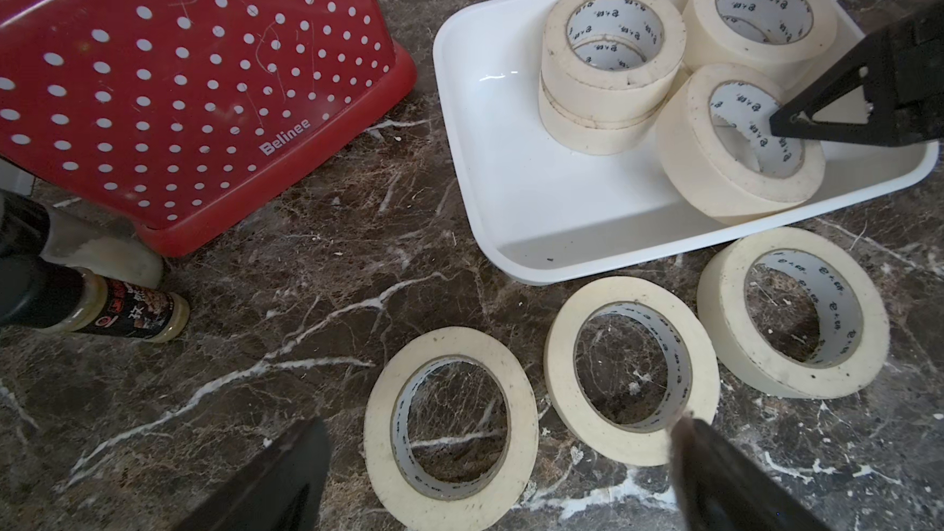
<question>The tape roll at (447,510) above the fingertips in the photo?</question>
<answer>no</answer>
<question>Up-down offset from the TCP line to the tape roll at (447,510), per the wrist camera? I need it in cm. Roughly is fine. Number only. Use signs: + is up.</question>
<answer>-15</answer>
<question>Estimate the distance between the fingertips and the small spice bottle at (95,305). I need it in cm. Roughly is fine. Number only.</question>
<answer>30</answer>
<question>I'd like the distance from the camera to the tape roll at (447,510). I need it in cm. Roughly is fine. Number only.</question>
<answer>22</answer>
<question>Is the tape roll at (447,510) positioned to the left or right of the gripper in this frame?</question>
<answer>left</answer>
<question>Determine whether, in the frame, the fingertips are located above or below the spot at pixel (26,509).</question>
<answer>above</answer>
